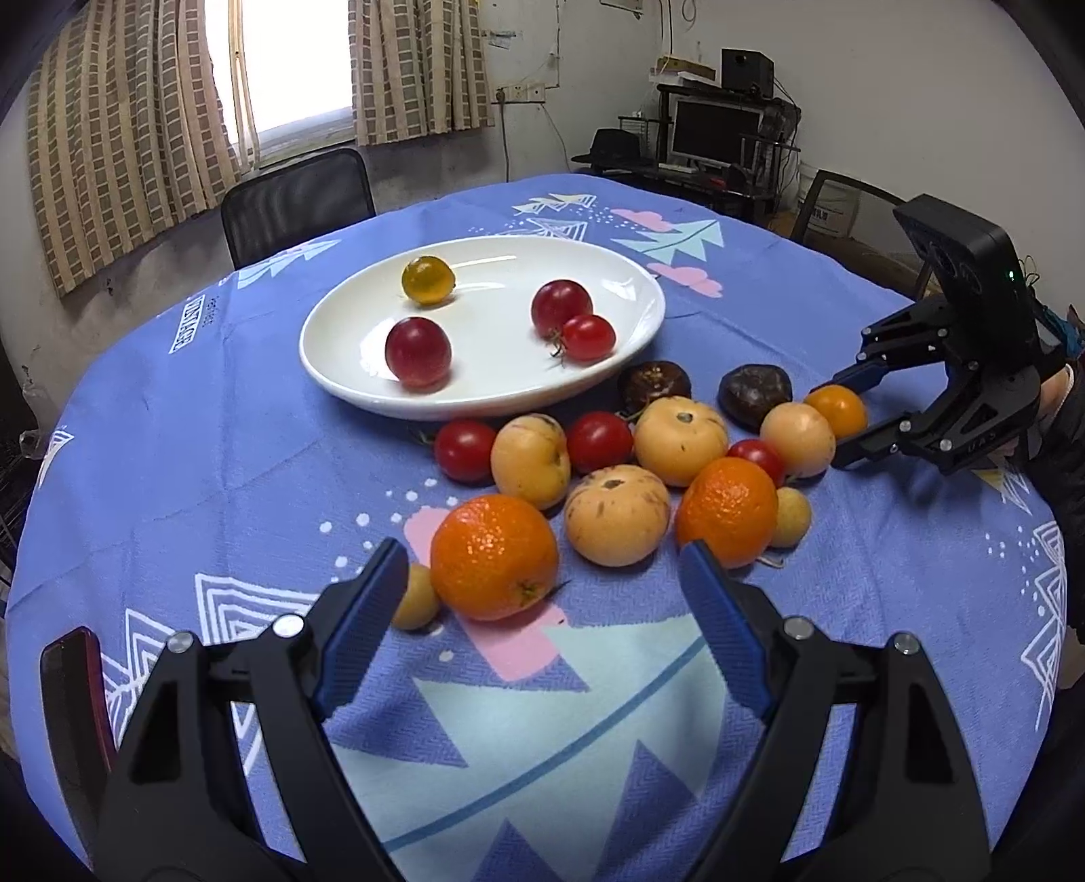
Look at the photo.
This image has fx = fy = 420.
**Question:** If someone denied that the small orange-yellow fruit at column 837, row 410 is nearer the camera than the monitor, would they be right or wrong?
**Answer:** Wrong

**Question:** If the cherry tomato at column 588, row 336 and the small orange-yellow fruit at column 837, row 410 traded places in a tray, with the small orange-yellow fruit at column 837, row 410 moving to where the cherry tomato at column 588, row 336 is, which way in the image would the small orange-yellow fruit at column 837, row 410 move, left or right?
**Answer:** Left

**Question:** To shift a zoomed-in viewing window from the yellow tomato at column 426, row 280 over to the monitor, would the window move left or right?
**Answer:** Right

**Question:** To separate the small orange-yellow fruit at column 837, row 410 from the big orange at column 494, row 555 by inserting the gripper between them, on which side of the big orange at column 494, row 555 does it enter in the image, left or right?
**Answer:** Right

**Question:** Moving the monitor away from the photo's centre by pushing: which side is the pusher on, right or left?
**Answer:** Left

